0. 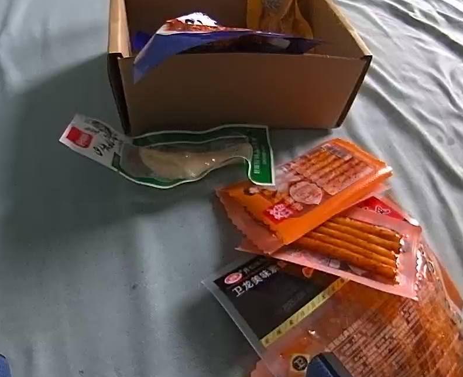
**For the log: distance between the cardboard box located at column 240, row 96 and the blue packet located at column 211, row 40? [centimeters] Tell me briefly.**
Around 6.0 cm.

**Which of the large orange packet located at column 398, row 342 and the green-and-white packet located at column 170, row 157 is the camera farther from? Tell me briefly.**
The green-and-white packet sits farther back.

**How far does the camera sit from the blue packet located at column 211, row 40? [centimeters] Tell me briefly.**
20.2 cm.

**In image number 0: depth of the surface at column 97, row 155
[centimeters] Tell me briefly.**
Roughly 21.5 cm from the viewpoint.

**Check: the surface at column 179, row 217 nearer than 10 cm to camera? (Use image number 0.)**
no

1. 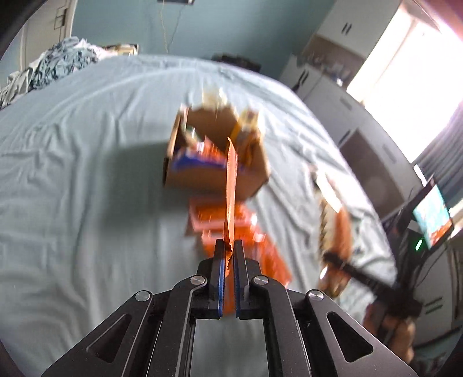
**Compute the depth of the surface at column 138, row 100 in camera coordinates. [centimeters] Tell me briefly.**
43.0 cm.

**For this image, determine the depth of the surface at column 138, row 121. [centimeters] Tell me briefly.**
The depth is 38.3 cm.

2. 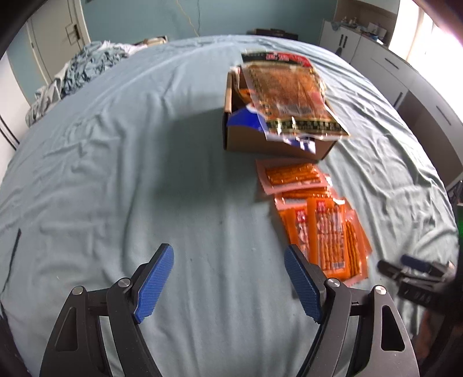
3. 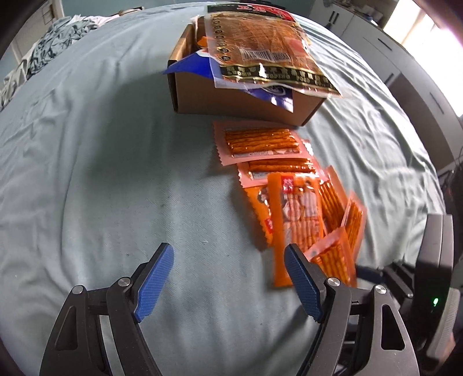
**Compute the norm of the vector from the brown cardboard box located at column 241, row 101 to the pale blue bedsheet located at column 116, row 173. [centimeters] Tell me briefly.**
They're about 16.2 cm apart.

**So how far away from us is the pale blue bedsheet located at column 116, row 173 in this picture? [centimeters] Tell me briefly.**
16.6 cm, roughly.

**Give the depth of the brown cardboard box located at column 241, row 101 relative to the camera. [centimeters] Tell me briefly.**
Depth: 18.4 cm.

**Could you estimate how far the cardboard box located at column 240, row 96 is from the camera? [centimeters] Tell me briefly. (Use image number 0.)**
25.5 cm.

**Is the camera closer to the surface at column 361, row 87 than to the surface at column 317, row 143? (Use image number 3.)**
no

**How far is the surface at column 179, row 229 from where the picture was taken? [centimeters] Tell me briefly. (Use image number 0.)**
About 23.3 cm.

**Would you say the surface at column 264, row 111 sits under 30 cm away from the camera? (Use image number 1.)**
no

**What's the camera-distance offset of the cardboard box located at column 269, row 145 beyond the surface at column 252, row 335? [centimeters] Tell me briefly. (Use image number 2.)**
The gap is 9.7 cm.

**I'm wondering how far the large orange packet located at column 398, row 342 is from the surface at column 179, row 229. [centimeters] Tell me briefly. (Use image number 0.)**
That's roughly 15.5 cm.

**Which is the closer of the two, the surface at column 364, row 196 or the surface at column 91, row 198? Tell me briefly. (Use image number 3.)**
Looks like the surface at column 91, row 198.

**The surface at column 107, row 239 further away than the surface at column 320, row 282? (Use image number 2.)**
yes

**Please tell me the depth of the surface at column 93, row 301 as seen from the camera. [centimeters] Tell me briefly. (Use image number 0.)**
It's roughly 20.0 cm from the lens.

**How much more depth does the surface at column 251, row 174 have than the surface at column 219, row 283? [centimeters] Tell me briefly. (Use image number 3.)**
3.5 cm more distance.

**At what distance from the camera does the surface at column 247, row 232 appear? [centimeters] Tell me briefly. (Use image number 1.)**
Somewhere near 30.4 cm.

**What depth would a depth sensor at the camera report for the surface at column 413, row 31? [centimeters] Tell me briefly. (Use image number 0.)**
Maybe 42.9 cm.

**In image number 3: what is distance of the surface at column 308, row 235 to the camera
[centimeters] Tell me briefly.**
Looks like 16.6 cm.

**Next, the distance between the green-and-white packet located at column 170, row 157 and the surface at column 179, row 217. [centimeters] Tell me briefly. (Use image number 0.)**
roughly 4.4 cm

